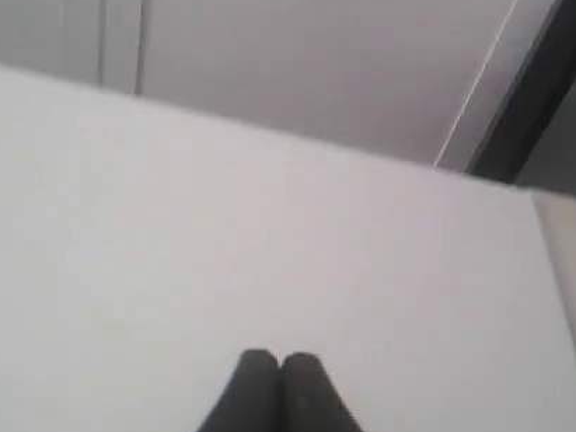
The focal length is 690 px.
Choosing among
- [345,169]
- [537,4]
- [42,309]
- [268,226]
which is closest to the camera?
[42,309]

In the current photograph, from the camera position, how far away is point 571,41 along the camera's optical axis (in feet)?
3.291

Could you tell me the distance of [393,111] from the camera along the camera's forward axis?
1161 mm

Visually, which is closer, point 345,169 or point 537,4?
point 345,169

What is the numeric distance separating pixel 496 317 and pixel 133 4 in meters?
0.786

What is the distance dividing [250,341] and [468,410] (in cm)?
16.5

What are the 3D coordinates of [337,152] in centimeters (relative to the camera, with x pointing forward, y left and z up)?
(69.6, -4.9, 6.4)

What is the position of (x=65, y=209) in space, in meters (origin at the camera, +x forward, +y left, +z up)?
(0.558, 0.180, 0.005)

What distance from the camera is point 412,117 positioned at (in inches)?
45.75

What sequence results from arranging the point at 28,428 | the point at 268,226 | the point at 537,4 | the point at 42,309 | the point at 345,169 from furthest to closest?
the point at 537,4 > the point at 345,169 > the point at 268,226 > the point at 42,309 > the point at 28,428

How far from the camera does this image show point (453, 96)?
3.697 ft

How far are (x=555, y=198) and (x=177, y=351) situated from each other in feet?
1.457

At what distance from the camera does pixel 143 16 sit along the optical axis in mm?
1106

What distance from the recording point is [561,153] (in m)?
1.080

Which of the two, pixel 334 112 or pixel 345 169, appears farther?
pixel 334 112

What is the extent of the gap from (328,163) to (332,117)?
0.520 meters

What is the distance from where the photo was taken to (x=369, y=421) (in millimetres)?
476

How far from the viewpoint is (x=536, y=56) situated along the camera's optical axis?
105.1 cm

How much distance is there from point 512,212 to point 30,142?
45.8 cm

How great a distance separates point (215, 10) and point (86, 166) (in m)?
0.562

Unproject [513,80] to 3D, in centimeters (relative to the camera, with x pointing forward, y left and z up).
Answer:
(110.1, -35.5, 21.3)

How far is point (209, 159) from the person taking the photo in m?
0.644
